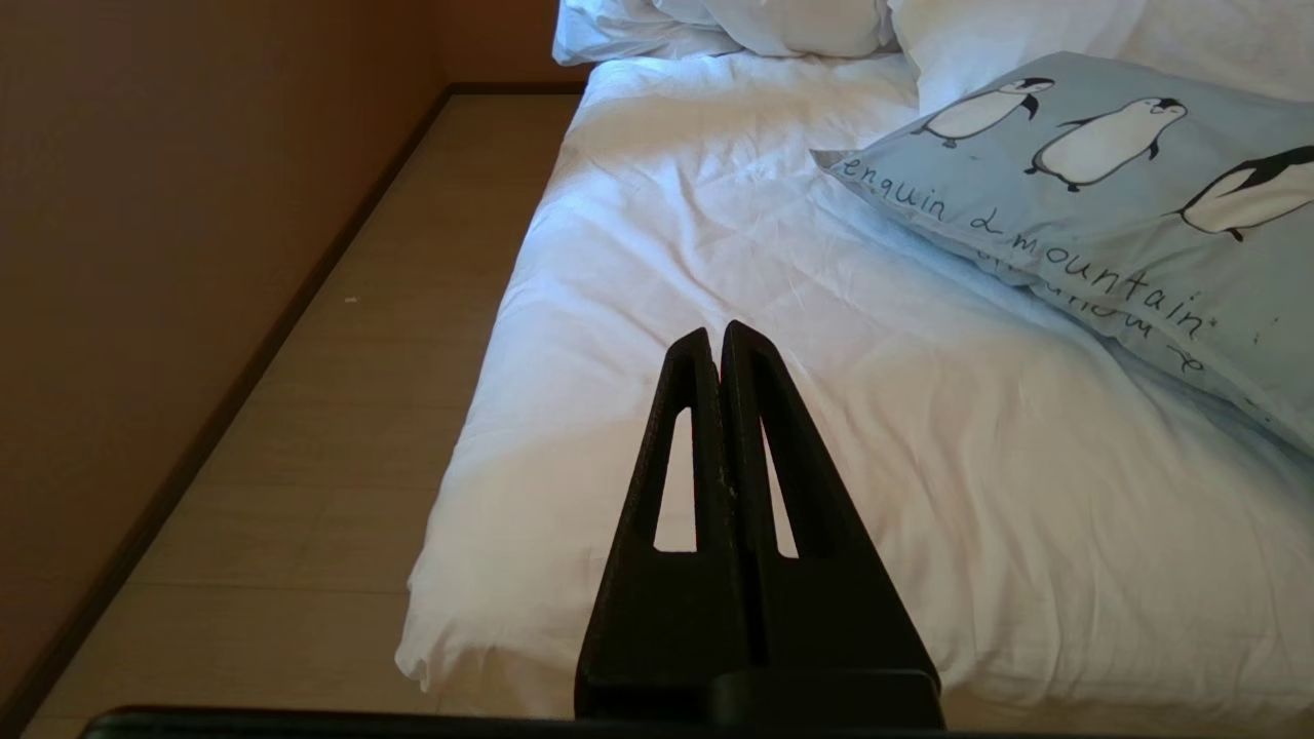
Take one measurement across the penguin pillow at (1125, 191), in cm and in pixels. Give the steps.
Physical size ≈ 23.2 cm
Edges: (1059, 309), (1189, 79)
Apparent size = √((1189 - 1059)² + (309 - 79)²) = 264 px
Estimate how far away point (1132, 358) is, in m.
0.55
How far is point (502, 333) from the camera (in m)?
0.62
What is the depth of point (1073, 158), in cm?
54.7
